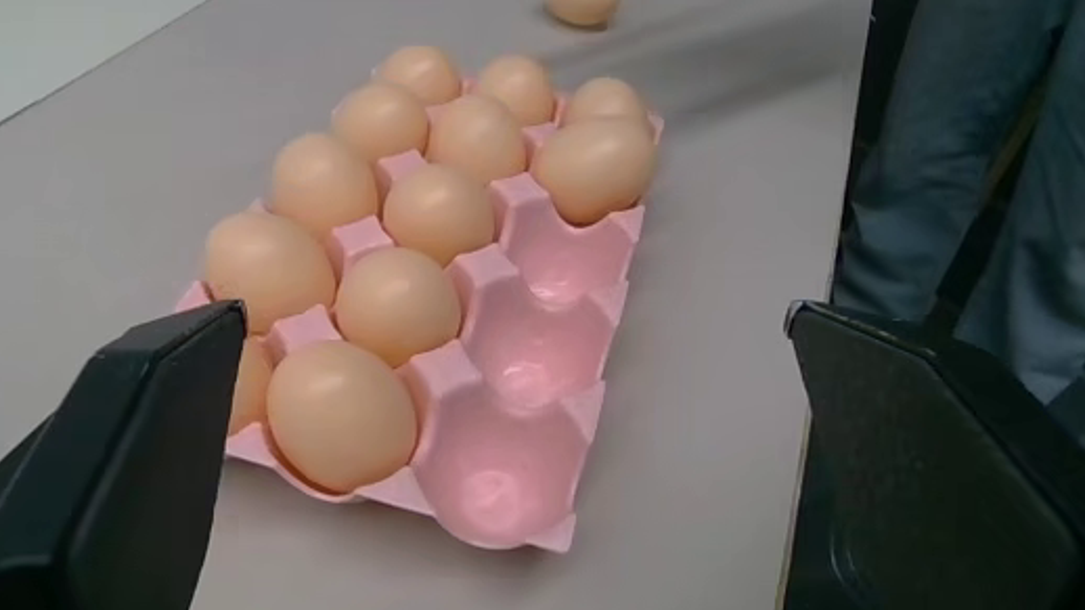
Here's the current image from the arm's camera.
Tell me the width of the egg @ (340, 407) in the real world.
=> 38 mm
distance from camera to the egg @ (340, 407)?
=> 217 mm
